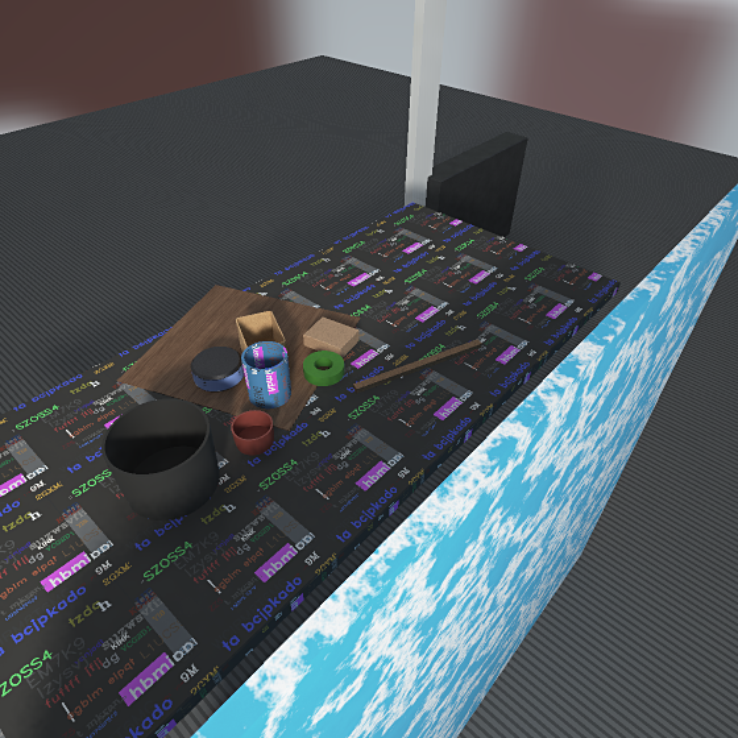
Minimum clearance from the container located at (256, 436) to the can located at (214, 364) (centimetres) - 9.2 cm
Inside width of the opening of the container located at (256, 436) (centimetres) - 5.6 cm
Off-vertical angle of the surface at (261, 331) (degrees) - 0 deg
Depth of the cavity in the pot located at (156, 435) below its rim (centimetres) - 9.3 cm
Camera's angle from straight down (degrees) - 48 deg
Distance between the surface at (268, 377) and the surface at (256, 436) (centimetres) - 9.2 cm
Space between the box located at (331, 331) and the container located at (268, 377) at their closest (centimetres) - 9.7 cm
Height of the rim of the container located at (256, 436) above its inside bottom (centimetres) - 3.0 cm
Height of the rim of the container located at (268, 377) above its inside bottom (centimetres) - 8.0 cm
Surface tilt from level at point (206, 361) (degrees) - 0 deg
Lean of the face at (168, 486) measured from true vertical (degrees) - 2 deg
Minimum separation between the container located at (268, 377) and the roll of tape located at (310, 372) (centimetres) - 3.1 cm
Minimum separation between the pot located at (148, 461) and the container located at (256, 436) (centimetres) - 3.3 cm
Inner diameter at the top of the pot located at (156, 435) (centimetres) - 12.8 cm
